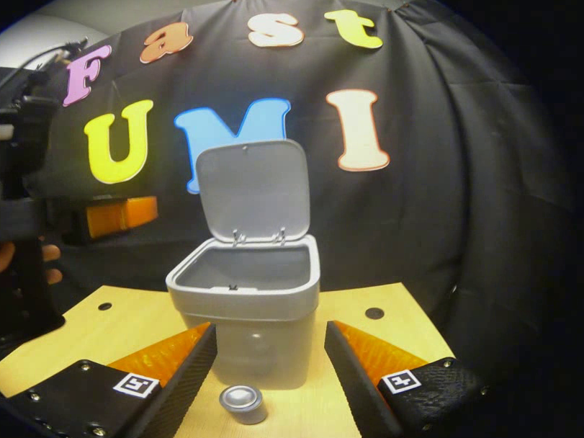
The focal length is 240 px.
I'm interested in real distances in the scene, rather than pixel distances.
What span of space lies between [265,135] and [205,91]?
0.848 ft

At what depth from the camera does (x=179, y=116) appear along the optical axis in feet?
1.90

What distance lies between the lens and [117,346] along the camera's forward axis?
368mm

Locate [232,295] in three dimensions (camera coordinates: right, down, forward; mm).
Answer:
(-68, 101, 249)

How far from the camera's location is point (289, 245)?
427mm

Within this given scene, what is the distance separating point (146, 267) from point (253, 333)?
0.63m

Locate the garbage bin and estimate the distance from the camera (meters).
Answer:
[249,303], 0.251 meters

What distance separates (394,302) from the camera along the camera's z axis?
0.60m

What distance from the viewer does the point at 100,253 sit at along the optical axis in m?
0.65

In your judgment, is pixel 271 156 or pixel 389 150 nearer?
pixel 271 156

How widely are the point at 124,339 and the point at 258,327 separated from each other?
465 millimetres

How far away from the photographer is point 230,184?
397 millimetres

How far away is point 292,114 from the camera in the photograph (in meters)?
0.61

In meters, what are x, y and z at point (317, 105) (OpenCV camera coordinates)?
(0.084, -0.386, 0.609)

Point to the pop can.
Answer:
(243, 403)

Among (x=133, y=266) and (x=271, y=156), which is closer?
(x=271, y=156)

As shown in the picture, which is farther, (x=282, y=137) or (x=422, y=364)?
(x=282, y=137)

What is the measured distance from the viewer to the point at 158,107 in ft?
1.84

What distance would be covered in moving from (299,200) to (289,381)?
1.224ft
